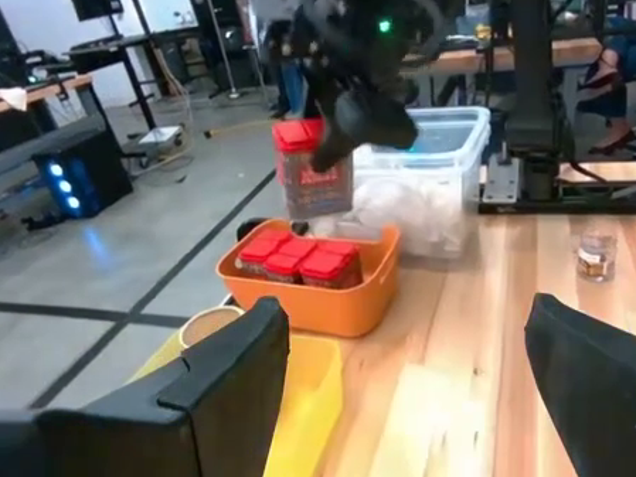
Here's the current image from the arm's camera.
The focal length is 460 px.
**Estimate depth: pixel 179,33. A rough figure will do.**
about 16 feet

**Does the orange tray near 332,297 lie farther from the camera than the tin near 310,176?**
yes

**If I'm looking through this camera, how far away is pixel 614,113? A rough figure will do.**
about 7 feet

**What is the direct line distance between pixel 47,91 and the orange tray near 332,297? A rough figure will do.**
about 12 feet

**distance camera pixel 235,65
A rough figure will do.**
about 18 feet

**How much distance separates the camera from pixel 47,91? A rough figure will do.**
about 11 feet

**Please verify whether the lens is less than 0.61 feet from pixel 589,388.**
yes

**Tell me how far into the scene pixel 24,256 sits, measured from the camera. A rough figure will do.**
about 10 feet

